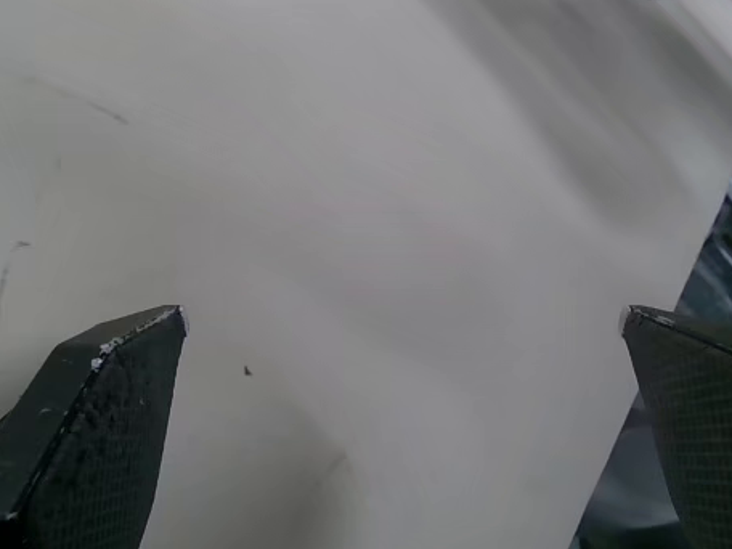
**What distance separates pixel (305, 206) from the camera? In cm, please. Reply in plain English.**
From the viewpoint of this photo, pixel (305, 206) is 12.8 centimeters away.

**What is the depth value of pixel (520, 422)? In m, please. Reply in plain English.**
The camera sees pixel (520, 422) at a depth of 0.133 meters.

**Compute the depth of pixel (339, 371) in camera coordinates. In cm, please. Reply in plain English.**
From the lens, pixel (339, 371) is about 11.6 centimeters away.

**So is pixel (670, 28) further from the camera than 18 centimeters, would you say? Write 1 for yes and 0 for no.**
1

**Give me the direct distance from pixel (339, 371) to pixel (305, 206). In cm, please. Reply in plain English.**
The direct distance between pixel (339, 371) and pixel (305, 206) works out to 3.5 centimeters.

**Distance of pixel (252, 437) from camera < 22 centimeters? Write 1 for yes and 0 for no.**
1

